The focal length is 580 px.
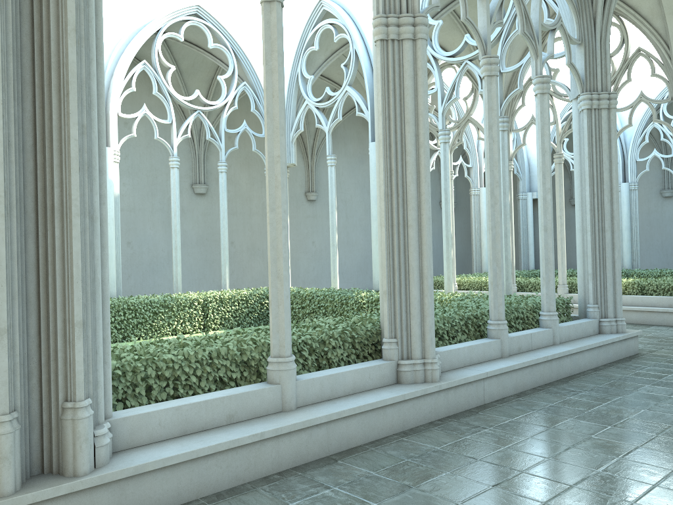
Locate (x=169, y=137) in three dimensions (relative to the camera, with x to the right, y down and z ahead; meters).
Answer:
(-5.13, -3.53, 17.93)

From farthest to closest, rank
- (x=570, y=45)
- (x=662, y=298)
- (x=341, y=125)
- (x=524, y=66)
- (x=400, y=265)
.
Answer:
1. (x=341, y=125)
2. (x=662, y=298)
3. (x=524, y=66)
4. (x=570, y=45)
5. (x=400, y=265)

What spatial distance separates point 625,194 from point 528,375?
55.1ft

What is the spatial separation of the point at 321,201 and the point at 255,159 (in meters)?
3.22

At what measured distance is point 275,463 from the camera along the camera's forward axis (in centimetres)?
445

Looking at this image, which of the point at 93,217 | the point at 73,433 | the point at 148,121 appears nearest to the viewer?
the point at 73,433

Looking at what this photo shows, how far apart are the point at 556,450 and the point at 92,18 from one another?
4747 mm

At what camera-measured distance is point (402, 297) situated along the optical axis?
19.3ft

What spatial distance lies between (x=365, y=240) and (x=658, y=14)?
13440mm

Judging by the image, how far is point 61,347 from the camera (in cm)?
355

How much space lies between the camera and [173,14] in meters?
13.5

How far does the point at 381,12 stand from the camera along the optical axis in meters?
5.96

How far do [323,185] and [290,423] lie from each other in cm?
1798

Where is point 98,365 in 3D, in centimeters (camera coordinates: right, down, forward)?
(-155, 74, 381)

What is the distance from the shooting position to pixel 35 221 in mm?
3587

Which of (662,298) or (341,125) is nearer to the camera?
(662,298)

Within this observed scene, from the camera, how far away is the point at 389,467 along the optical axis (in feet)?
14.8

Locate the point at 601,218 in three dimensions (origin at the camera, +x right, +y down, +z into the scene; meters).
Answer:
(4.10, -0.52, 9.00)

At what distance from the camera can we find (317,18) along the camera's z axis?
1402cm

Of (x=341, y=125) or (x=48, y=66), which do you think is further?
(x=341, y=125)

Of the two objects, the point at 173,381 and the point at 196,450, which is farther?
the point at 173,381

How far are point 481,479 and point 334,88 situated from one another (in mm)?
17885

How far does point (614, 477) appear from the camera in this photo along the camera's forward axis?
4177 millimetres
